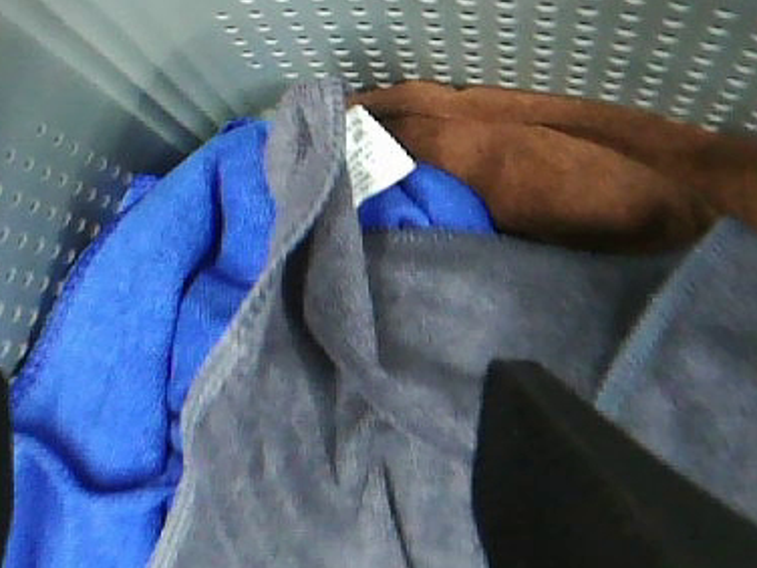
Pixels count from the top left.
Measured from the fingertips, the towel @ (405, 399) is 13.1 centimetres away.
